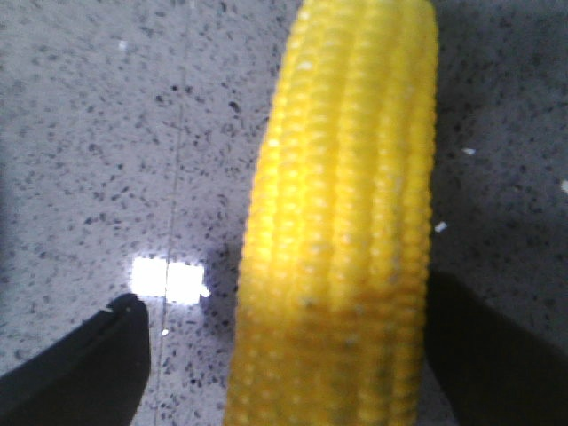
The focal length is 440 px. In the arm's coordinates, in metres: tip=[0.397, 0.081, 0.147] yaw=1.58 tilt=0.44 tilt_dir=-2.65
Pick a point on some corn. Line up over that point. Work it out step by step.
Corn: pixel (328, 354)
Where the gripper would land: (292, 322)
Error right in the picture ~ 0.012 m
Error up in the picture ~ -0.001 m
Picture right, in the arm's axes = (cos(yaw), sin(yaw)) = (cos(1.58), sin(1.58)) = (-0.009, 1.000)
Picture up, in the arm's axes = (-sin(yaw), cos(yaw)) = (-1.000, -0.009)
Move = error right * picture right + error up * picture up = 0.012 * (-0.009, 1.000) + (-0.001) * (-1.000, -0.009) = (0.001, 0.012) m
Goal = tip + move = (0.397, 0.081) + (0.001, 0.012) = (0.398, 0.093) m
Distance to move = sqrt(0.001**2 + 0.012**2) = 0.012 m
Lined up before the move (within 0.02 m)? 0.012 < 0.02, so yes
